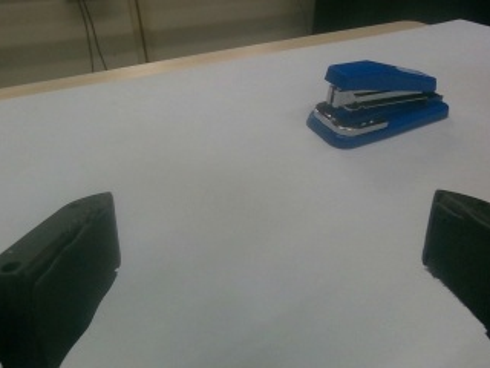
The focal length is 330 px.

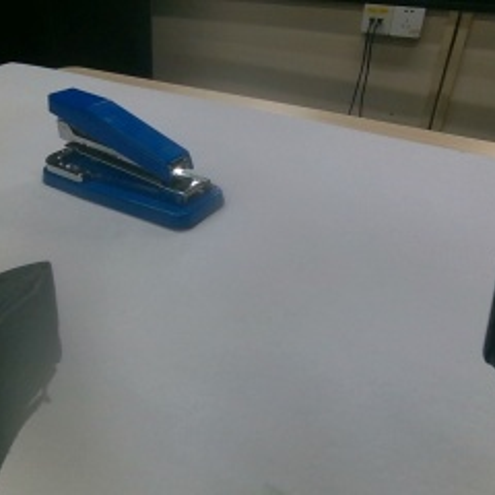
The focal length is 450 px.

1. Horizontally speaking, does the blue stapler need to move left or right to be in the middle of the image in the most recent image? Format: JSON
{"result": "right"}
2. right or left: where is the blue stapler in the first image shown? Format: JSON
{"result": "right"}
